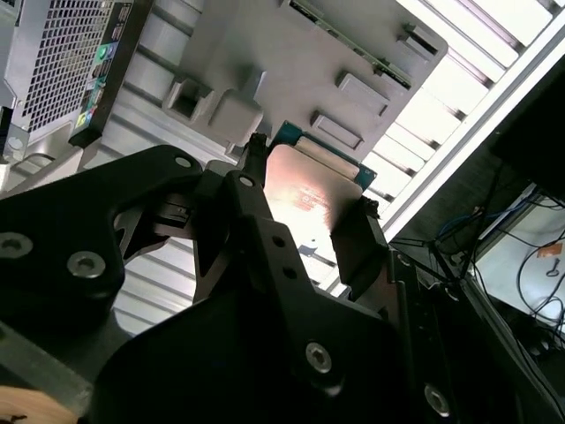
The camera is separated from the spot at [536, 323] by 63.5 inches.
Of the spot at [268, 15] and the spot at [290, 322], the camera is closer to the spot at [290, 322].
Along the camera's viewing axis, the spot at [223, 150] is 15.6 inches out.
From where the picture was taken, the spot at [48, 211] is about 2.7 inches away.
